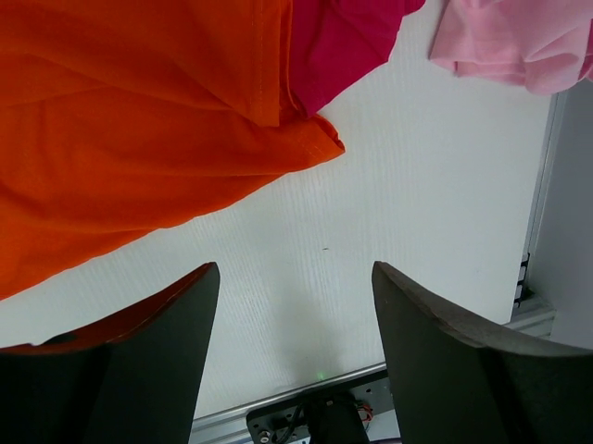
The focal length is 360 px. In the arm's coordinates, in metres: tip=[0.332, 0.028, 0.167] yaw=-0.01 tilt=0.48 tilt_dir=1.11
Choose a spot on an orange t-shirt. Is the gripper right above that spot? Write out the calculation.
Orange t-shirt: pixel (149, 113)
Going straight down, the gripper lands at: (255, 171)
Error right in the picture ≈ -0.068 m
Error up in the picture ≈ 0.043 m
Picture right, in the arm's axes = (cos(yaw), sin(yaw)) = (cos(-0.01), sin(-0.01)) = (1.000, -0.010)
Picture up, in the arm's axes = (-sin(yaw), cos(yaw)) = (0.010, 1.000)
Move = error right · picture right + error up · picture up = -0.068 · (1.000, -0.010) + 0.043 · (0.010, 1.000) = (-0.068, 0.044) m
Goal = tip + move = (0.332, 0.028) + (-0.068, 0.044) = (0.264, 0.072) m
Length of the move = √((-0.068)² + 0.044²) = 0.081 m
Lined up (within 0.02 m)? 0.081 ≥ 0.02, so no
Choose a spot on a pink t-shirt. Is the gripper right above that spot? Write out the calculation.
Pink t-shirt: pixel (343, 39)
Going straight down, the gripper lands at: (255, 171)
Error right in the picture ≈ 0.068 m
Error up in the picture ≈ 0.089 m
Picture right, in the arm's axes = (cos(yaw), sin(yaw)) = (cos(-0.01), sin(-0.01)) = (1.000, -0.010)
Picture up, in the arm's axes = (-sin(yaw), cos(yaw)) = (0.010, 1.000)
Move = error right · picture right + error up · picture up = 0.068 · (1.000, -0.010) + 0.089 · (0.010, 1.000) = (0.069, 0.088) m
Goal = tip + move = (0.332, 0.028) + (0.069, 0.088) = (0.401, 0.116) m
Length of the move = √(0.069² + 0.088²) = 0.112 m
Lined up (within 0.02 m)? 0.112 ≥ 0.02, so no
